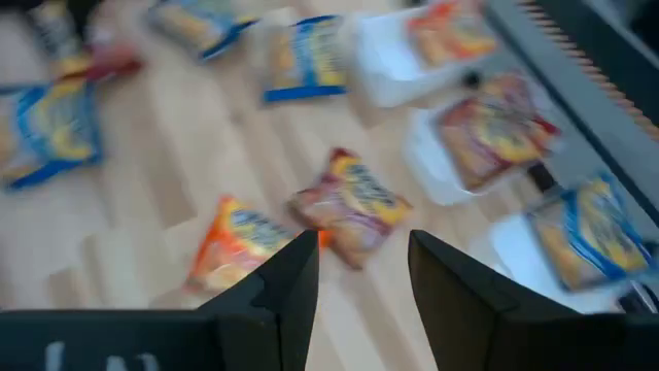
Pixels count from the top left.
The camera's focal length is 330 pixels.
Query: How far away does the spot at x=434, y=104 sit from the point where this was shot (mm)?
Result: 567 millimetres
Query: Quick check: how far is the spot at x=18, y=225 from the spot at x=227, y=133 (mm)?
Result: 264 millimetres
Query: Distance of the spot at x=237, y=85 from the lens (mm)?
Result: 511 millimetres
Query: How far into the scene is the spot at x=517, y=96, counting from the camera (mm)?
Result: 465 millimetres
Query: Which sits closer to the camera, the spot at x=18, y=225 or the spot at x=345, y=110, in this frame?
Result: the spot at x=18, y=225
Query: For the log: distance between the spot at x=237, y=85 and the spot at x=517, y=96 (mm)?
Result: 414 millimetres
Query: Give me the range from the camera to the spot at x=227, y=133. (Unit: mm)
Result: 476 millimetres
Query: Give the depth of the spot at x=393, y=165 relative to the camera. (Unit: mm)
Result: 505 millimetres
